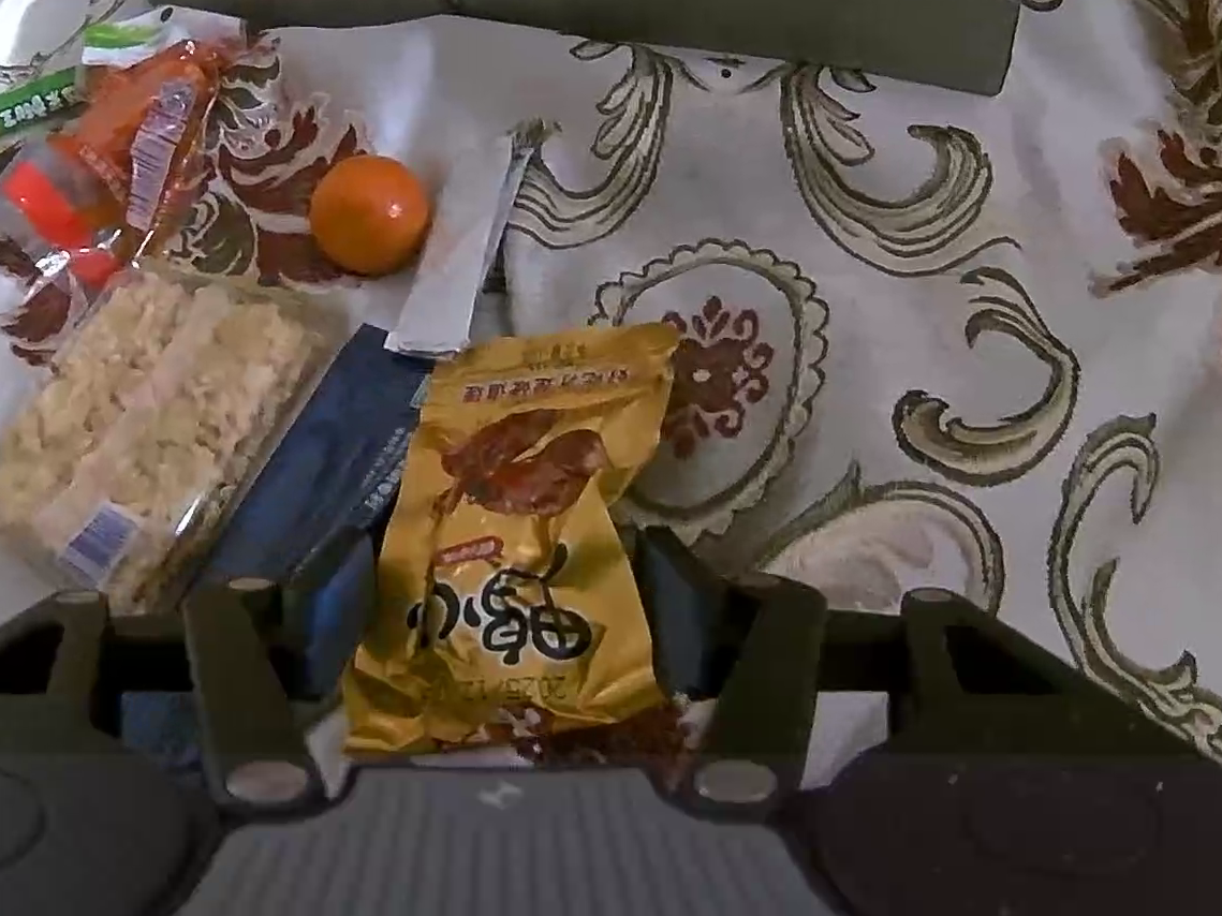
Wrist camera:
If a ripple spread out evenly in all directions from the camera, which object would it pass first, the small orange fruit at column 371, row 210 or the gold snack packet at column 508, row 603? the gold snack packet
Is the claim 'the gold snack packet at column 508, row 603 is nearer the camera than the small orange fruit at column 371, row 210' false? no
